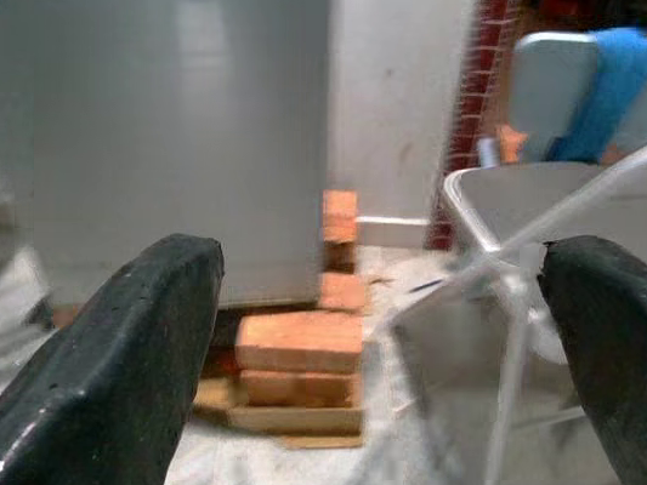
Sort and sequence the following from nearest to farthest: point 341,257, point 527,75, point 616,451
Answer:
1. point 616,451
2. point 527,75
3. point 341,257

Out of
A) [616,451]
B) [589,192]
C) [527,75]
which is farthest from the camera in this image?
[527,75]

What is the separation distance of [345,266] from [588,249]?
3.212ft

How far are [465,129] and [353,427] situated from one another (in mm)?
672

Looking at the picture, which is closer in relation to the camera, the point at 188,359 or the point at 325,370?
the point at 188,359

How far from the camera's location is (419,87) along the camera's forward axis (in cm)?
103.2

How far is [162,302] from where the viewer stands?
0.236 feet

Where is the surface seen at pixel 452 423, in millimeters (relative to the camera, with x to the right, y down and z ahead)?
(244, 344, 917)

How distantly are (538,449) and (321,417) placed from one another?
40.4 centimetres

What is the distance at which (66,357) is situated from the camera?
6.1 centimetres

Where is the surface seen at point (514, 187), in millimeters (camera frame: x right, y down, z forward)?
(327, -94, 813)

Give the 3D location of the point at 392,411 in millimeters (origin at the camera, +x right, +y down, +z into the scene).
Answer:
(133, 325, 935)

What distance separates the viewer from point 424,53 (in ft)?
3.236

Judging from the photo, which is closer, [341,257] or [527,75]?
[527,75]

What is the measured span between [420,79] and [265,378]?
2.250 feet

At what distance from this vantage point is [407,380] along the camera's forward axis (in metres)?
0.986

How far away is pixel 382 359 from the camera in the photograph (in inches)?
40.28

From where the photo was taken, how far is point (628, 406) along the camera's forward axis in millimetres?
73

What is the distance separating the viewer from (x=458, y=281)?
0.762 meters

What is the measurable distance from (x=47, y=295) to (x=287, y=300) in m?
0.387

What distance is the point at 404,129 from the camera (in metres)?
1.095

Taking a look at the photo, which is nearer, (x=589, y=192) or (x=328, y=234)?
(x=589, y=192)

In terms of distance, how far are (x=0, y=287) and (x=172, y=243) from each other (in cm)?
130.6
